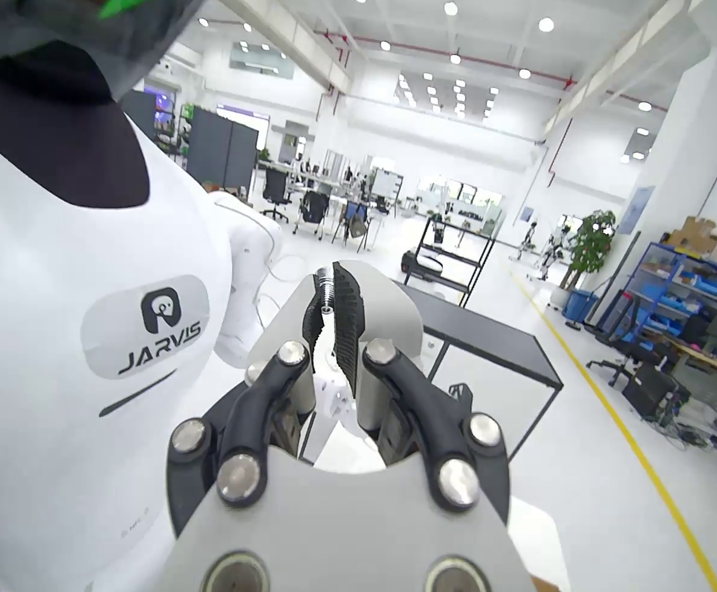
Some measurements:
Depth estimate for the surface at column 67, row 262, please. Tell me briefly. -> Approximately 0.16 m.
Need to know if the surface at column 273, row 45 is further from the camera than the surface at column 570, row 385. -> Yep
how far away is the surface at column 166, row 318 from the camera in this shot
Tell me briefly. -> Close to 0.22 m.
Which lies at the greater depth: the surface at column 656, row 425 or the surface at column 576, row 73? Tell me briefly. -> The surface at column 576, row 73.
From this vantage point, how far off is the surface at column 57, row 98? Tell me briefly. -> Estimated at 0.17 m.
